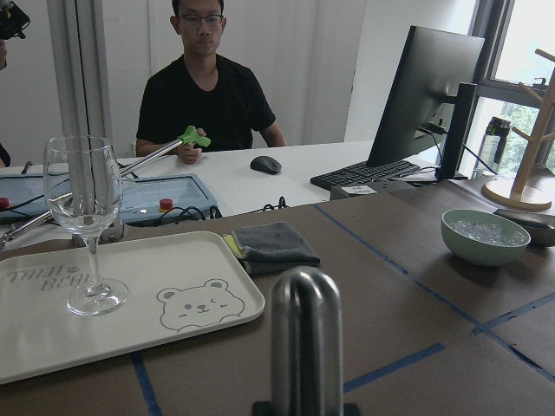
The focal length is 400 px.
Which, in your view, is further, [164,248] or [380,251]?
[380,251]

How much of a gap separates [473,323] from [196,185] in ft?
2.435

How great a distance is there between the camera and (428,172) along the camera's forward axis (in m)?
1.406

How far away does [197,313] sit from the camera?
0.486 meters

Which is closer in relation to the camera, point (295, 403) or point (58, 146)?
point (295, 403)

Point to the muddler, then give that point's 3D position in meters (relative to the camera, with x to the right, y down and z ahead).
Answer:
(305, 330), at (0.008, 0.033, 0.111)

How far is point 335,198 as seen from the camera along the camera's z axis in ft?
3.366

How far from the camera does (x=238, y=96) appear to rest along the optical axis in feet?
5.307

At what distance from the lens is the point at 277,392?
11.4cm

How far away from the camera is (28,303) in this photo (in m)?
0.475

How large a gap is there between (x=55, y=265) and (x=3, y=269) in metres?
0.060

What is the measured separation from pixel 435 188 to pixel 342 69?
5.140 ft

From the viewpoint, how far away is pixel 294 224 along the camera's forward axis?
72.9 cm

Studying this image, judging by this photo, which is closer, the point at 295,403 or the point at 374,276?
the point at 295,403

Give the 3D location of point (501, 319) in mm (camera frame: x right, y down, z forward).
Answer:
(295, 144, 531)

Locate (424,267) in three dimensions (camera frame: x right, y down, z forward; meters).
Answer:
(0.230, 0.089, 0.633)

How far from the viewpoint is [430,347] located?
0.471m

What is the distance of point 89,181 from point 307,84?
7.748ft
